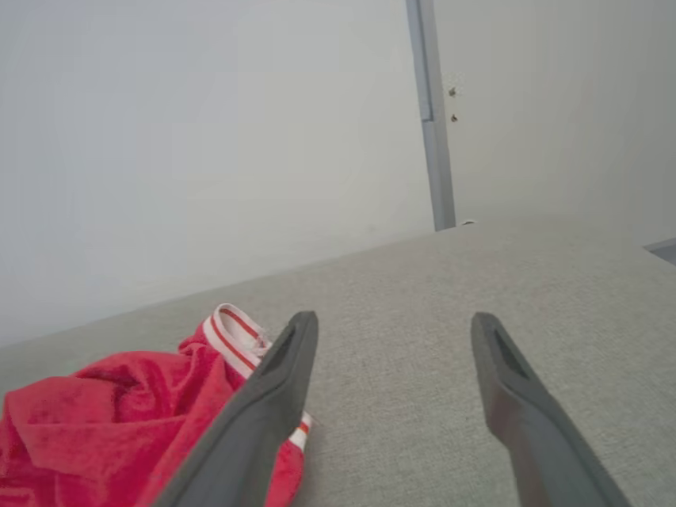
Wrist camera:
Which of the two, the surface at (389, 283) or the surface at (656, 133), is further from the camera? The surface at (656, 133) is further away.
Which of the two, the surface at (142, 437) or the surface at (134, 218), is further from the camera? The surface at (134, 218) is further away.
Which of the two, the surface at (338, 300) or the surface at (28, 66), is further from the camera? The surface at (28, 66) is further away.
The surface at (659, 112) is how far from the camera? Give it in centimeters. 58.7cm.
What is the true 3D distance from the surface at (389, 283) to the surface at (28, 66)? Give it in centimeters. About 44.4cm, straight-line.
